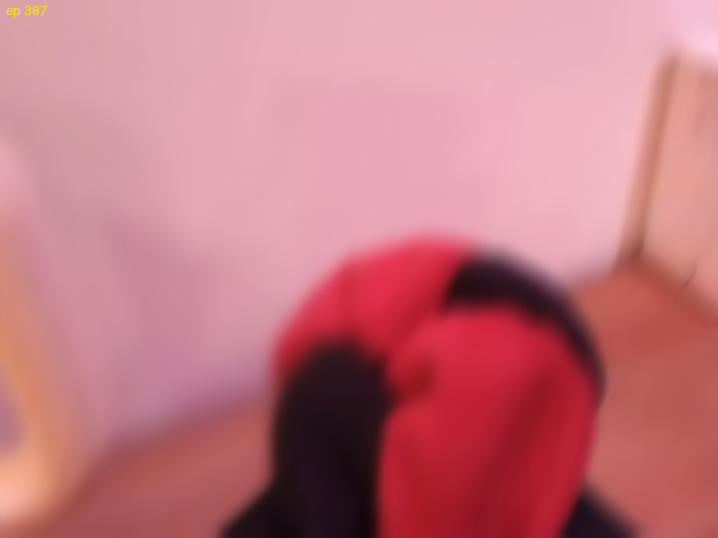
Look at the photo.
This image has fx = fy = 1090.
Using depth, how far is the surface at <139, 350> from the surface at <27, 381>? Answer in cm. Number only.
20.9

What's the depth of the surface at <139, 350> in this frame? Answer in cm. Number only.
53.0

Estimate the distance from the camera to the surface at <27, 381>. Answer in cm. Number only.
32.1

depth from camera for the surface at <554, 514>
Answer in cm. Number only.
9.9

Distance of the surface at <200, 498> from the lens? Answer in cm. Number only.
52.1

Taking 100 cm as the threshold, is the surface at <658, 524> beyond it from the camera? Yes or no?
No

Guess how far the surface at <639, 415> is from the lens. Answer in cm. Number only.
56.8

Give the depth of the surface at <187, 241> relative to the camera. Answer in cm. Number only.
50.9

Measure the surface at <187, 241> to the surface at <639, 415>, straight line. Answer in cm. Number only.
24.8

